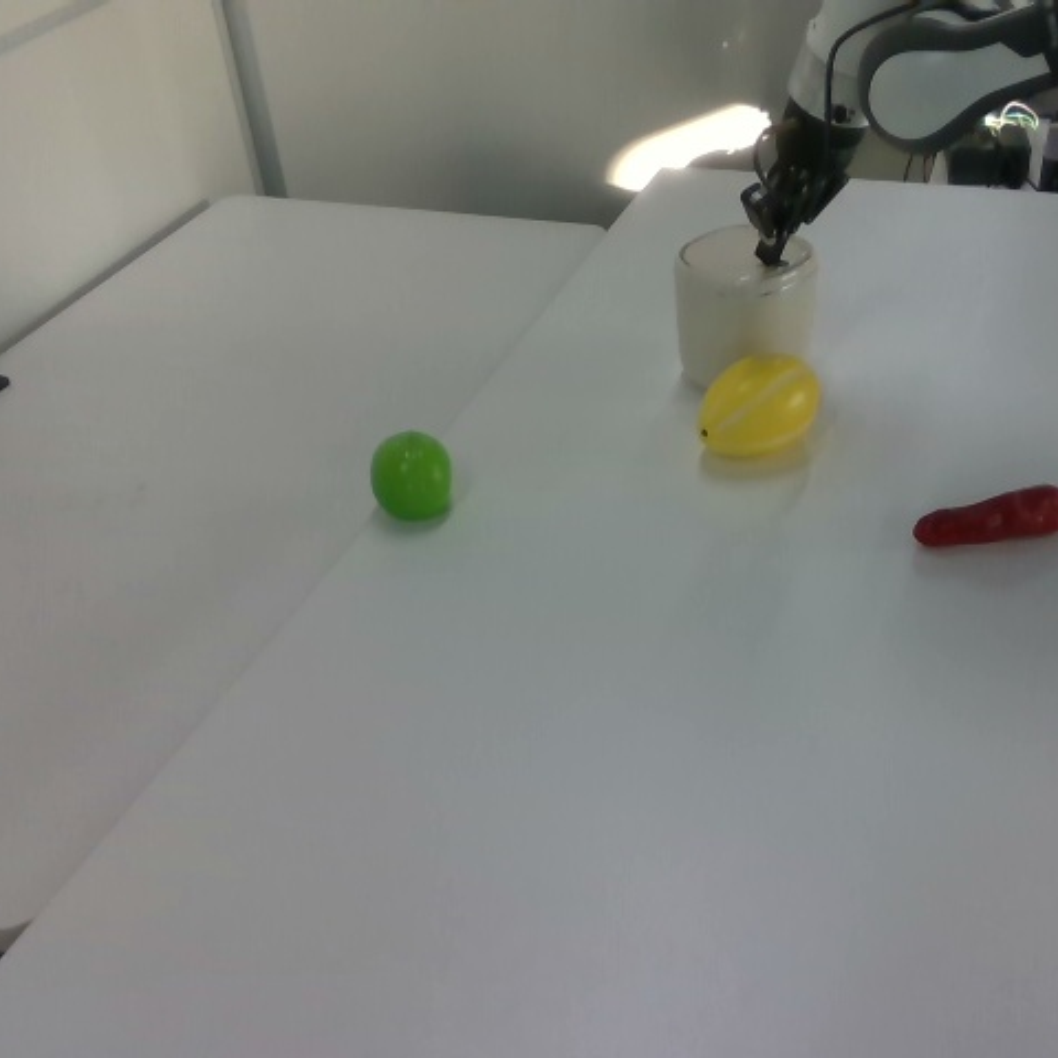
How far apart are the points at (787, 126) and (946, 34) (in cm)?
22.3
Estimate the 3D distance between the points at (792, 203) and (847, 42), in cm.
17.5
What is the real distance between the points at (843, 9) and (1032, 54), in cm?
19.1
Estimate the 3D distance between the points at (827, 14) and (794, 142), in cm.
11.8
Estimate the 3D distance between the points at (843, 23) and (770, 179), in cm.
16.6
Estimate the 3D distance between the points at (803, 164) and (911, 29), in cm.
21.1
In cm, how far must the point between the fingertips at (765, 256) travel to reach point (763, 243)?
2.6
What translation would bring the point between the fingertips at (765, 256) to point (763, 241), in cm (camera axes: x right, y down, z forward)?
-0.6, -1.0, -2.6
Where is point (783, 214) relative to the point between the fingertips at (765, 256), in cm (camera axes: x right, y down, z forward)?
0.8, -2.7, -6.2
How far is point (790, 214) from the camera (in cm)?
126.2
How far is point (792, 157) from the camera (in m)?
1.21
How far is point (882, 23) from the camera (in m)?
1.09
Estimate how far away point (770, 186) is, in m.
1.23
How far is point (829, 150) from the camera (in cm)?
119.0
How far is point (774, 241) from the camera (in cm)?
130.4
